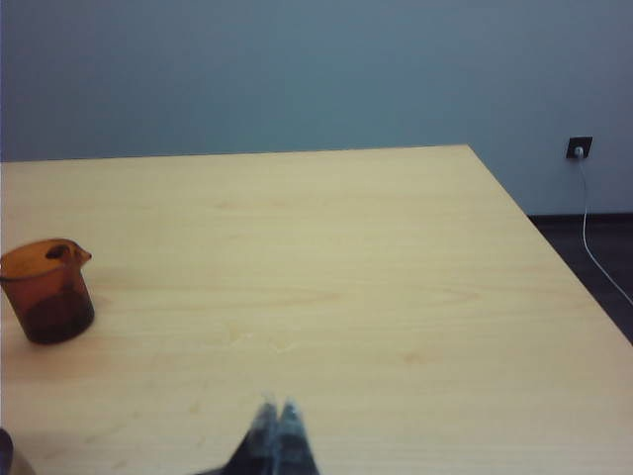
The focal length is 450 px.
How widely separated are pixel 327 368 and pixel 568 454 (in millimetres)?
147

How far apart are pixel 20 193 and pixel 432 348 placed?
1.900ft

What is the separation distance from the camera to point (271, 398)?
28.6 cm

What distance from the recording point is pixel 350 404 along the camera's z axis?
28.0 centimetres

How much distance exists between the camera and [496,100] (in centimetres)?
167.8

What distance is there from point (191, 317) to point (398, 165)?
15.18 inches

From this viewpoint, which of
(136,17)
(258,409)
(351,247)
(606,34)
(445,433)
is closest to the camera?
(445,433)

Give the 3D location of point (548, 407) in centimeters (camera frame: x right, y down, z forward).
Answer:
(13.6, 10.3, 27.3)

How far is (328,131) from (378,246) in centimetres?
128.5

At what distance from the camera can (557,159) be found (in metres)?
1.813

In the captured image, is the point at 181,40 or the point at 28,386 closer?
the point at 28,386

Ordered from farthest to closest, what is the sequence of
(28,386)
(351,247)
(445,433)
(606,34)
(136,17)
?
(606,34) > (136,17) > (351,247) > (28,386) > (445,433)

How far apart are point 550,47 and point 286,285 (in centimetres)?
162.7

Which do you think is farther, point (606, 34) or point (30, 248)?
point (606, 34)

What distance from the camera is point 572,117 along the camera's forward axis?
1.726 meters

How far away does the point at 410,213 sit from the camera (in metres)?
0.505

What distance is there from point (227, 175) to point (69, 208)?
7.87 inches

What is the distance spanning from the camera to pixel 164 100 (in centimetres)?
160.2

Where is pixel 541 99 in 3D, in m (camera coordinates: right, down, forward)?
(0.818, -0.510, 1.686)

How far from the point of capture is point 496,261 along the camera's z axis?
41.3 centimetres

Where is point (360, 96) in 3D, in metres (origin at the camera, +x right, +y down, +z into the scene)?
(0.137, -0.501, 1.615)

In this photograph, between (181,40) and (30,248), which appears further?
(181,40)

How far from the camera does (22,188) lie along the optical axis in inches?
24.44
